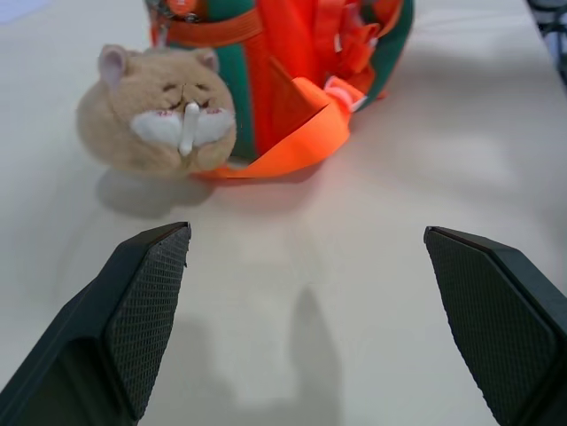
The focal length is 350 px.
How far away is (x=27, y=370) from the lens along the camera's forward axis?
0.053m

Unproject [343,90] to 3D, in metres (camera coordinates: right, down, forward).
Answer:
(0.040, -0.084, 0.236)

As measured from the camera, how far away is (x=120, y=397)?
6.4 cm

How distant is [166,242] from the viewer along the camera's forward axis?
8.5 centimetres

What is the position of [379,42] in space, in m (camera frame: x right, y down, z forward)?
(0.068, -0.122, 0.245)

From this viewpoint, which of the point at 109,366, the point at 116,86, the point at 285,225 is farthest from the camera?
the point at 285,225

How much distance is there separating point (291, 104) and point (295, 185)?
6.4cm

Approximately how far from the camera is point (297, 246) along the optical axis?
9.23 inches

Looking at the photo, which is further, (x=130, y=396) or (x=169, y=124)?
(x=169, y=124)

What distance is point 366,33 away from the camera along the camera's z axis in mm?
235

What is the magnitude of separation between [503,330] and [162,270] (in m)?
0.074

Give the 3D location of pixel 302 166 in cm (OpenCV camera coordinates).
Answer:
(1.2, -3.1, 22.8)

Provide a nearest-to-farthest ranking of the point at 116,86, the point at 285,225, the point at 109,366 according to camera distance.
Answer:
the point at 109,366
the point at 116,86
the point at 285,225

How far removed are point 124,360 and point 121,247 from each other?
0.025 meters

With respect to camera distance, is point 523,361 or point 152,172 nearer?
point 523,361

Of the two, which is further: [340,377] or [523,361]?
[340,377]

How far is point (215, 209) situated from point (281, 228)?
5.0 cm

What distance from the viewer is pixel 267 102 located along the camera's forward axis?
0.225m

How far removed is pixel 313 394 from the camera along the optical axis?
0.176 m

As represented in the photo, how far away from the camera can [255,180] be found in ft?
0.873

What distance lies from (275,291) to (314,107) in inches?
4.57

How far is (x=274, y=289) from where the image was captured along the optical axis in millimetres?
216

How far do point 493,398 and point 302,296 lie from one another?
14.4 centimetres
